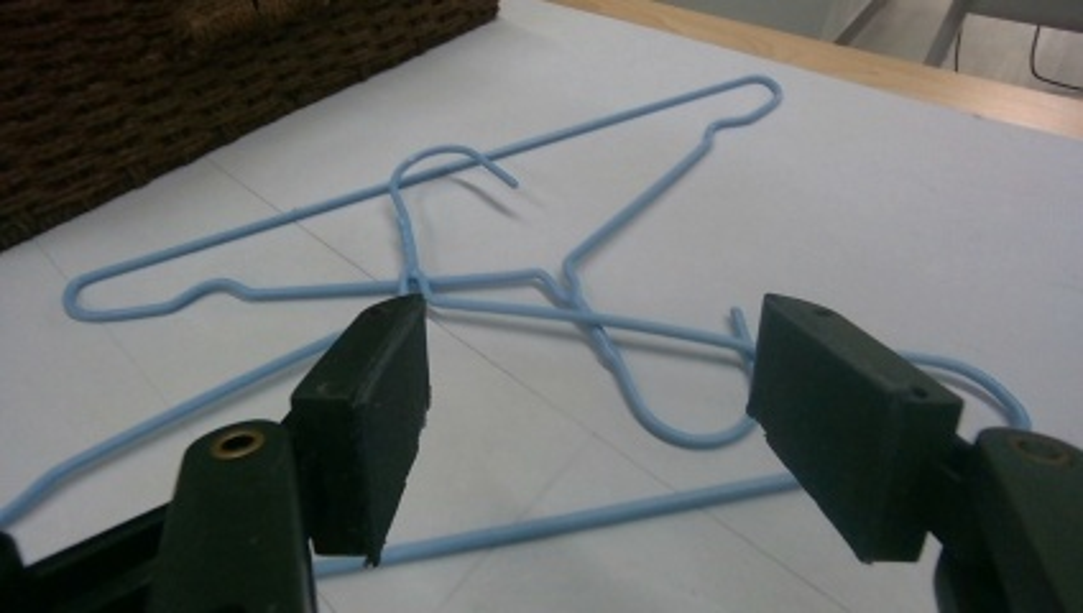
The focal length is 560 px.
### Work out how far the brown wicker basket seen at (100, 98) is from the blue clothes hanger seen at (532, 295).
approximately 241 millimetres

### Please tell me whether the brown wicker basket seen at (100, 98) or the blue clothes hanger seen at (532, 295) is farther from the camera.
the brown wicker basket

